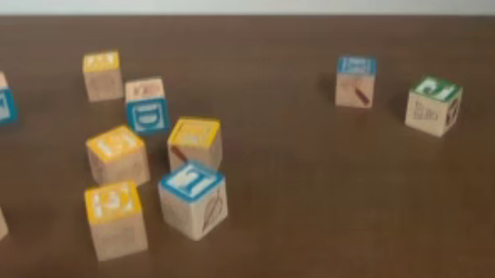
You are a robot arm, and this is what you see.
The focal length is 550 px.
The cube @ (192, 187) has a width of 4.0 cm.
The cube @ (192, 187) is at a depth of 32.6 cm.
